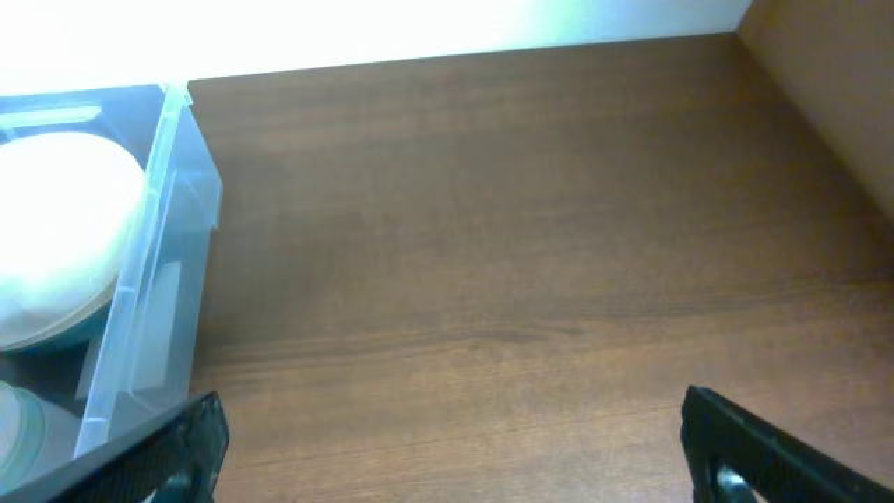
Euclidean distance, fingertips → the container at column 113, row 379? (Unit: m) 0.255 meters
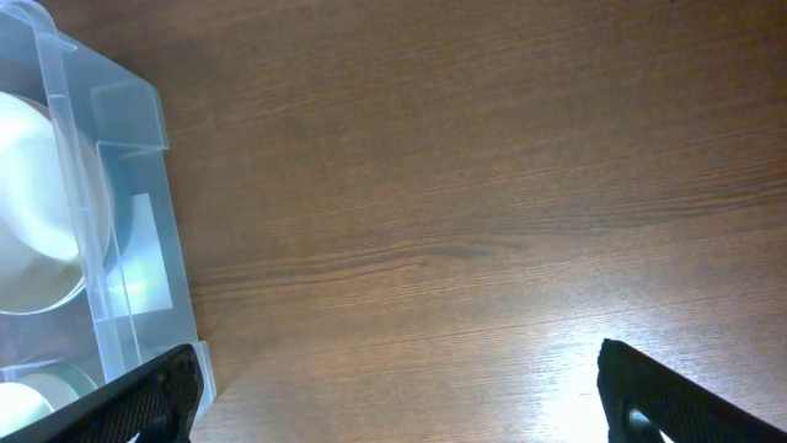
Euclidean distance, fingertips → the container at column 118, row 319? (Unit: m) 0.290 meters
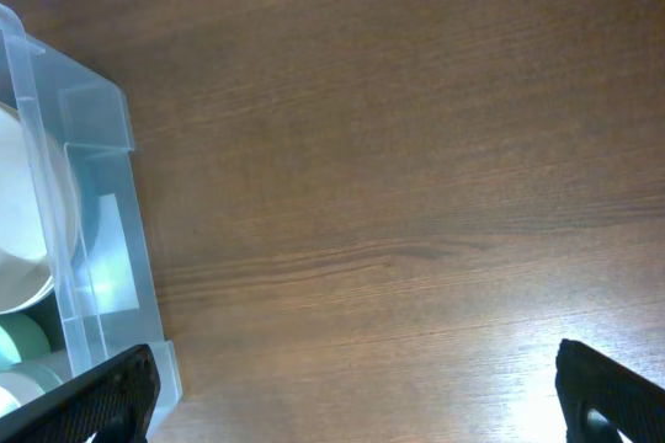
Euclidean distance, fingertips → the container at column 15, row 71? (Unit: m) 0.334 meters
